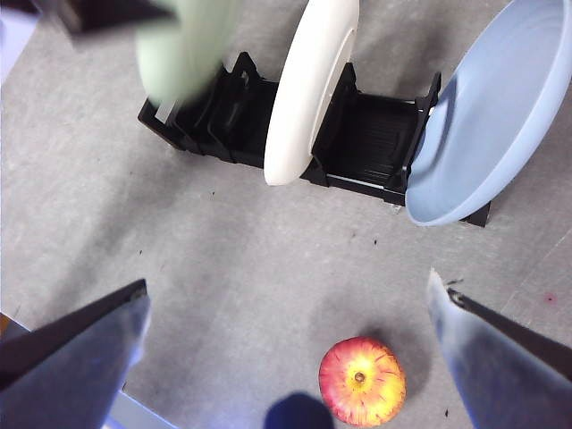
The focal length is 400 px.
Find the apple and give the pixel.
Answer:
(361,382)

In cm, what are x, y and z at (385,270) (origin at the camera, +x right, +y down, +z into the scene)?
(9.4, 5.8, 40.8)

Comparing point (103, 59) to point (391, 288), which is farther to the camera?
point (103, 59)

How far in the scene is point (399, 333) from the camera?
383 mm

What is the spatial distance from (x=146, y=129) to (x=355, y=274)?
0.384m

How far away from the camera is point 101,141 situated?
621 mm

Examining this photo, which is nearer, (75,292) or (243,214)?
(243,214)

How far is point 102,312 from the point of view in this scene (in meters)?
0.089

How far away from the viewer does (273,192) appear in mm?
483

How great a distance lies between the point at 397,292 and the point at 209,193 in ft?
0.861

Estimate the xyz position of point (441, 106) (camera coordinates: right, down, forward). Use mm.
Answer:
(151, -109, 414)

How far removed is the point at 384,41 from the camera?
19.73 inches

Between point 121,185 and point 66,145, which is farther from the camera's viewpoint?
point 66,145

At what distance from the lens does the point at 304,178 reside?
1.536 feet

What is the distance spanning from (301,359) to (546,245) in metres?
0.253

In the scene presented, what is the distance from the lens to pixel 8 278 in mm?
591

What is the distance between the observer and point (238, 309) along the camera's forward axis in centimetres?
44.6

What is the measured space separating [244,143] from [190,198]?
0.101m
